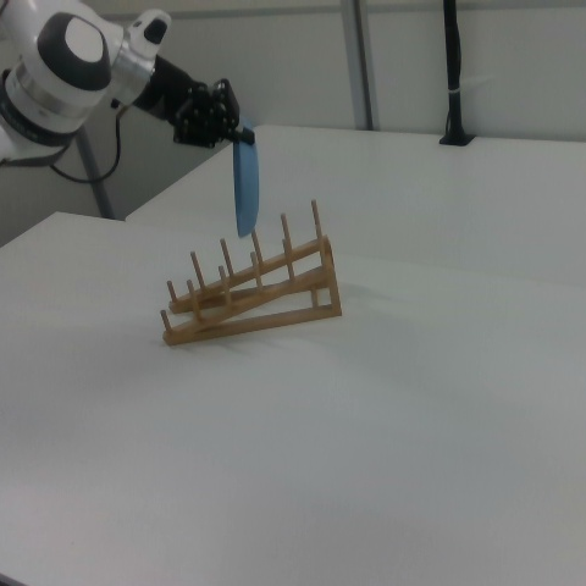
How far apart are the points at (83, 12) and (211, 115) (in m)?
0.21
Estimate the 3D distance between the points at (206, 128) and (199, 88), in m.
0.06
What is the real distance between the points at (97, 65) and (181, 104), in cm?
15.7
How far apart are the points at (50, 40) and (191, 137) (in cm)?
27.3
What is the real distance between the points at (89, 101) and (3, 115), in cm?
10.4
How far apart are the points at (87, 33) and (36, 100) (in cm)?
9.9
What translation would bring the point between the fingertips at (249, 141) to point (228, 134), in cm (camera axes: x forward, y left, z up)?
-2.3, 2.7, 0.4
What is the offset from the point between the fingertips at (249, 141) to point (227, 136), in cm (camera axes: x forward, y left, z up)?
-2.3, 2.9, 0.2
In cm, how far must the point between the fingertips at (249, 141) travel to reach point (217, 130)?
5.4
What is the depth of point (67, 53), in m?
0.83
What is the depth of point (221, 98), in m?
1.01
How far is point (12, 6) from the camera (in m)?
0.86
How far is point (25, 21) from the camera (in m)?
0.85
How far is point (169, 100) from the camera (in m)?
0.99
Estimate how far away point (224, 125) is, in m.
1.06
